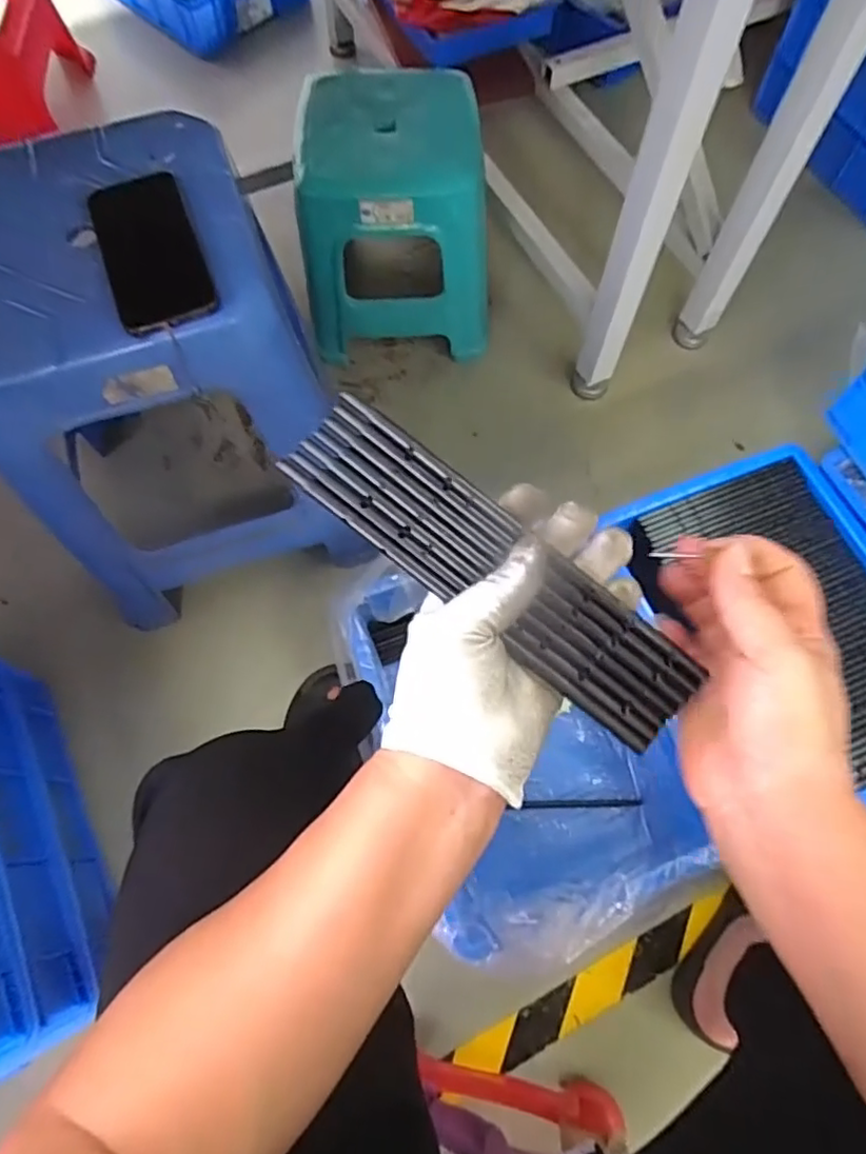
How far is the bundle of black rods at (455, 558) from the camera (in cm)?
31.5
